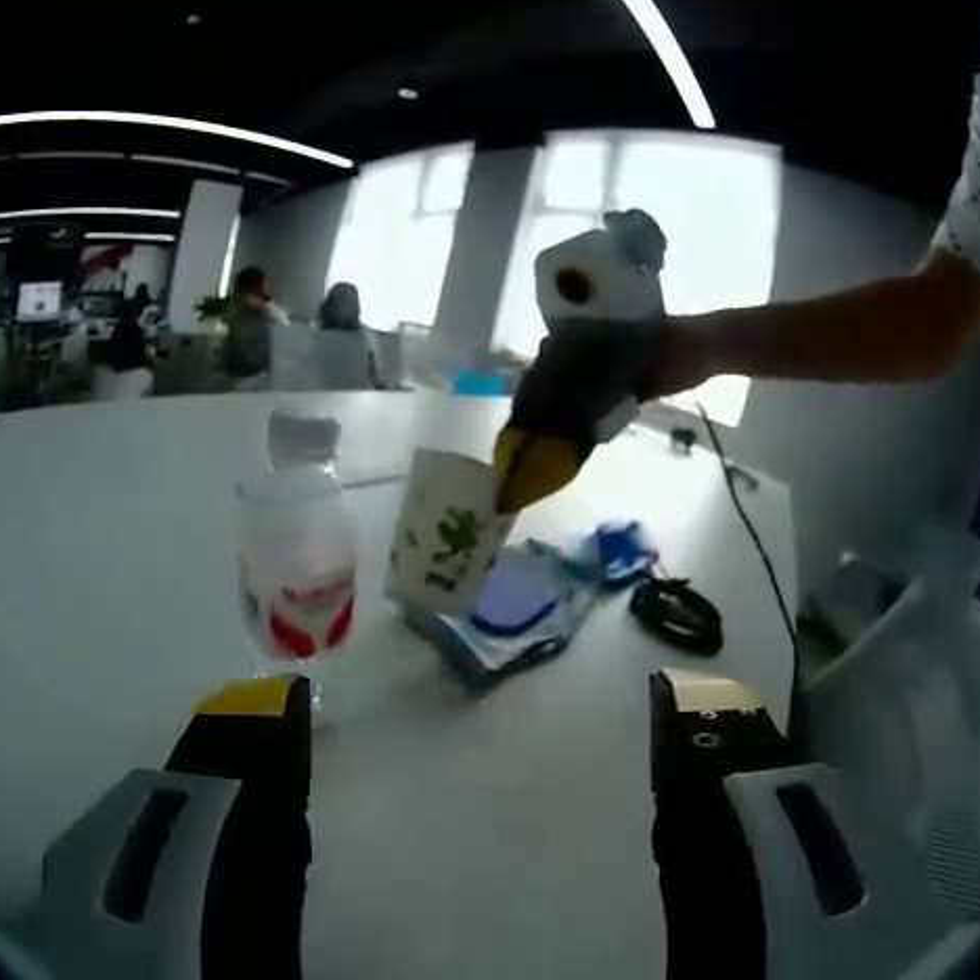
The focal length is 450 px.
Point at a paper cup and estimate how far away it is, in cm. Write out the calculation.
Position in the image: (449, 530)
Edges: (432, 609), (471, 459)
Size in pixels = √((471 − 432)² + (609 − 459)²) = 155 px
Actual size ≈ 8.2 cm
Distance from the camera = focal length × actual size ÷ size in pixels = 450 × 8.2 ÷ 155 = 23.8 cm
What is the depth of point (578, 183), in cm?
241.9
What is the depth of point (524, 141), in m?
2.54
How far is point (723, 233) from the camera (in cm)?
192.3
